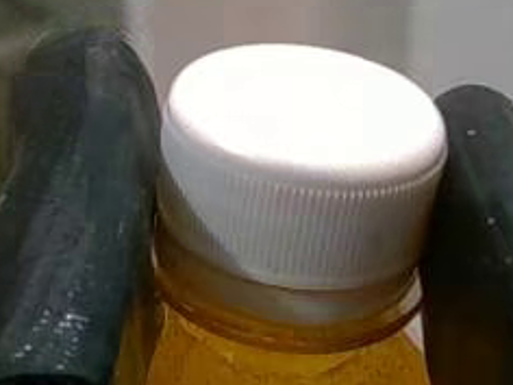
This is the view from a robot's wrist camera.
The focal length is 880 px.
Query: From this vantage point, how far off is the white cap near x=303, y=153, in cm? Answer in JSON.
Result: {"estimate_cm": 7.6}
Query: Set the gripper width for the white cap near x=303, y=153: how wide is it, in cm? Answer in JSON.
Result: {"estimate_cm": 2.5}
